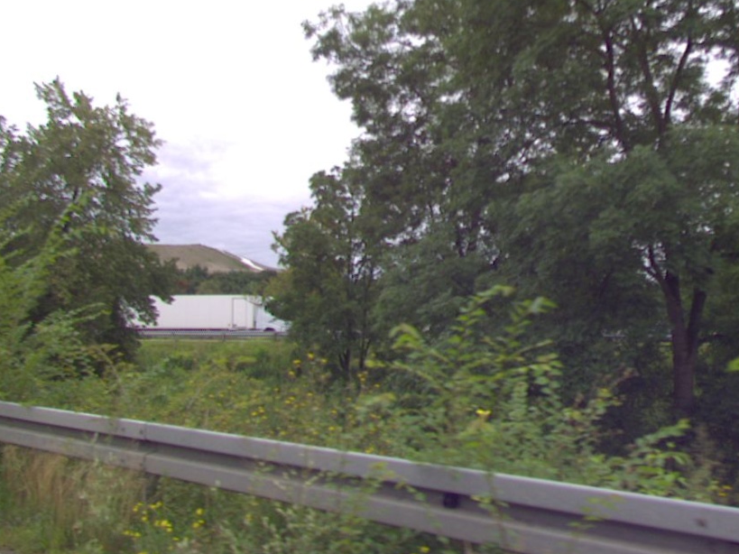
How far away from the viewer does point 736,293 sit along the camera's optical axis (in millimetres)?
20343

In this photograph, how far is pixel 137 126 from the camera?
105ft

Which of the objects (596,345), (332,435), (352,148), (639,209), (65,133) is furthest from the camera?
(332,435)

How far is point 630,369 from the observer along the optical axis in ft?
43.0

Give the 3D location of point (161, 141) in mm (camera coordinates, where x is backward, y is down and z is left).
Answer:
(-32614, -4611, 7190)

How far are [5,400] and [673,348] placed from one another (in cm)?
1240

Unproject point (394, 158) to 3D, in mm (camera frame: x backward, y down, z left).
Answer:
(-27923, -3546, -841)

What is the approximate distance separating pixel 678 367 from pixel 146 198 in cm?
2315

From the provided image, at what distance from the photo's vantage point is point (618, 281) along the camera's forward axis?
44.7 feet

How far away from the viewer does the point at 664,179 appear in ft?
38.4

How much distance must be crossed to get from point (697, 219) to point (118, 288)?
26534 millimetres

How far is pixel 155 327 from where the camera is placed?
35.4 meters

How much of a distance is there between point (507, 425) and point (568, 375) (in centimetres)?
398

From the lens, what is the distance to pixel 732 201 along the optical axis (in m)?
11.9

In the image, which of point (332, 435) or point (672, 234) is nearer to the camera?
point (672, 234)

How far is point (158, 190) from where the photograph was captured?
34629 millimetres

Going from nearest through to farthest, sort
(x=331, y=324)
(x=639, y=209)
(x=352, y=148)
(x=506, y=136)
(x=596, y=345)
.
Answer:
1. (x=639, y=209)
2. (x=596, y=345)
3. (x=506, y=136)
4. (x=352, y=148)
5. (x=331, y=324)

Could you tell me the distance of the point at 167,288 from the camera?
120ft

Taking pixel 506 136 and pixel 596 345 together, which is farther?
pixel 506 136

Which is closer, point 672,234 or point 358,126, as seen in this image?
point 672,234

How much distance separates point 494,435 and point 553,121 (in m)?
5.74

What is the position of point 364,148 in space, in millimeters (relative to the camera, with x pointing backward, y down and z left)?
(-24879, -3429, 68)

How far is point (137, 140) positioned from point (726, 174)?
2354 centimetres
